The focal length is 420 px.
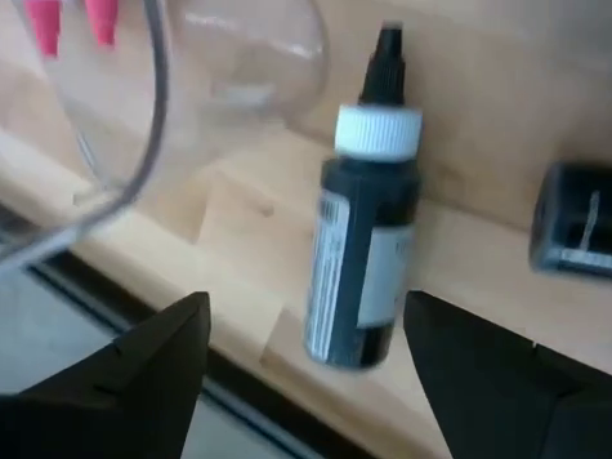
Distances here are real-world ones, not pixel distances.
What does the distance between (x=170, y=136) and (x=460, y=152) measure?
0.131 metres

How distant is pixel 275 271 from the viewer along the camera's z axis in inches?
7.97

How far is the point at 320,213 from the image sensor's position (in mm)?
152

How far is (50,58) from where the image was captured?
0.213 meters

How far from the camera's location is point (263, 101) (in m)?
0.177

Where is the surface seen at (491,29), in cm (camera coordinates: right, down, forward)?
(6.0, -6.5, 14.0)

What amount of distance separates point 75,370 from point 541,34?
15.6 centimetres

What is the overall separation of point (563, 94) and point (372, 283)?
0.280 feet

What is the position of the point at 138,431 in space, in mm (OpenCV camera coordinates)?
(-25, 31, 61)

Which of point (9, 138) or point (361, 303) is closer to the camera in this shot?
point (361, 303)

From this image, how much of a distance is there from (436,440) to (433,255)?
9.3cm

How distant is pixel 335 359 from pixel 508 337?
0.089 metres

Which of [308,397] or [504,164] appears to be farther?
[308,397]

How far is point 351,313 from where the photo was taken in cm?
15.4

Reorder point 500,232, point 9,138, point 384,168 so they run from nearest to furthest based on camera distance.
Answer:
1. point 384,168
2. point 500,232
3. point 9,138

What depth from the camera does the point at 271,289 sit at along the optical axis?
8.15 inches

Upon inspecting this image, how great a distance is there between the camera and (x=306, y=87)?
0.168 metres

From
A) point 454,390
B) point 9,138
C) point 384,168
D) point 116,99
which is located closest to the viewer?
point 454,390

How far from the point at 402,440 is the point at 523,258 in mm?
109

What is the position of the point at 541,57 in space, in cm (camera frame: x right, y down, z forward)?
(7.4, -5.4, 13.8)

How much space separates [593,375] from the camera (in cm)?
6.7

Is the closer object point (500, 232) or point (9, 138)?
point (500, 232)

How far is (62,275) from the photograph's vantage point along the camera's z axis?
248 mm
